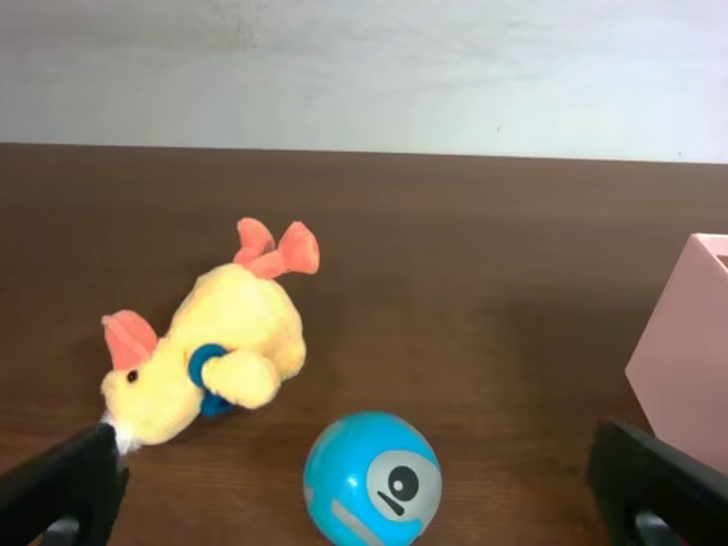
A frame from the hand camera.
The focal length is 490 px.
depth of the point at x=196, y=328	26 cm
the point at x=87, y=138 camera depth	61 cm
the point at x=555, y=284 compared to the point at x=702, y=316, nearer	The point at x=702, y=316
